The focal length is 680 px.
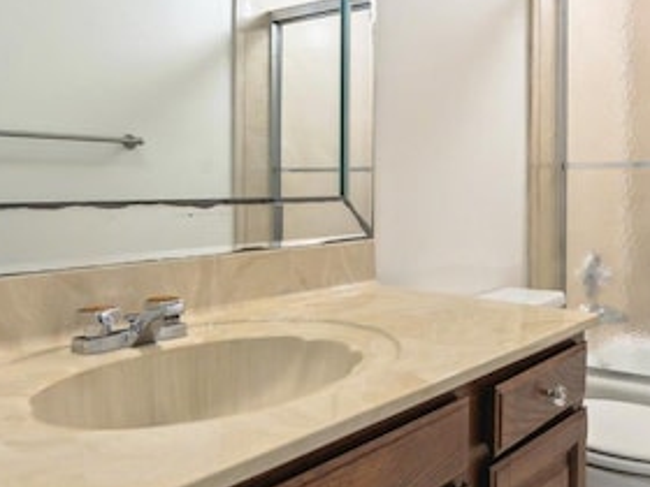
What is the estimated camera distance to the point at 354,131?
61.0 inches

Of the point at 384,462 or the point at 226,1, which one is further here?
the point at 226,1

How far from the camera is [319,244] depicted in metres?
1.46

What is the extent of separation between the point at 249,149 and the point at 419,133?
1.79 feet

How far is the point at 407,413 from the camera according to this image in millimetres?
825

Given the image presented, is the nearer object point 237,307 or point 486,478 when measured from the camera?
point 486,478

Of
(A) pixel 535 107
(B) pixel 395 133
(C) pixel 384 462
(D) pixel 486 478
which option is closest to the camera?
(C) pixel 384 462

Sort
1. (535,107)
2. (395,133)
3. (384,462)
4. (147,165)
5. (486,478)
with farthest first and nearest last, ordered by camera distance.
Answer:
(535,107) > (395,133) > (147,165) > (486,478) > (384,462)

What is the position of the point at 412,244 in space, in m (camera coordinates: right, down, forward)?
(0.23, 0.00, 1.73)

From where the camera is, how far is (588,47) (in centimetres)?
222

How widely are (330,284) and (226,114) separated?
16.5 inches

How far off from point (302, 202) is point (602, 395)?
1308mm

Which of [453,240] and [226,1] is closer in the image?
[226,1]

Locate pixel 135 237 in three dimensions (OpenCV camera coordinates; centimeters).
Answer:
(-30, -1, 120)

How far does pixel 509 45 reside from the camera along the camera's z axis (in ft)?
6.71

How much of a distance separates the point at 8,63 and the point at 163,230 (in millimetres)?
344

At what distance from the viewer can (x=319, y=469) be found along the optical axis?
71 centimetres

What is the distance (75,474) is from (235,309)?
2.25ft

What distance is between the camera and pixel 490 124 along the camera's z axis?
198 centimetres

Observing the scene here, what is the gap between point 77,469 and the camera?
63 centimetres

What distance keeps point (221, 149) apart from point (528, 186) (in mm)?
1229

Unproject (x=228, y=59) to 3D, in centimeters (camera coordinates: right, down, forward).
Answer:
(-17, -35, 130)

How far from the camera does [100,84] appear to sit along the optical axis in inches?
45.0
